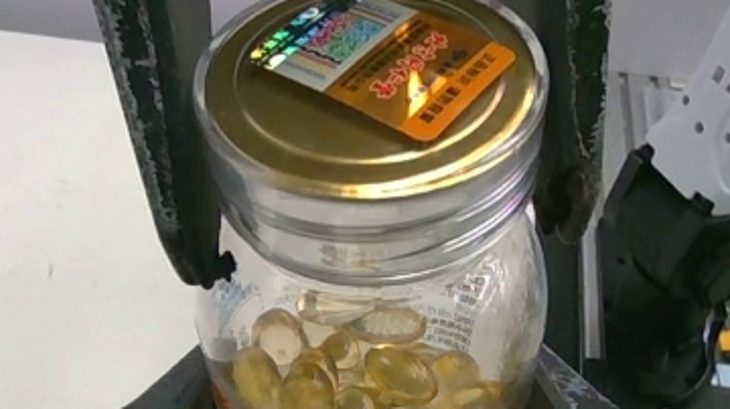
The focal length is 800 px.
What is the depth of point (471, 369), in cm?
10.5
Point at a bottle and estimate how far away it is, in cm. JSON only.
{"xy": [370, 106], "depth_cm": 8.4}
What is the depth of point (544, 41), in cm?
9.6
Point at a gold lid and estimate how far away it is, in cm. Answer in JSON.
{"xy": [307, 142], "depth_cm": 8.3}
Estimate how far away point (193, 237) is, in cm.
9.7
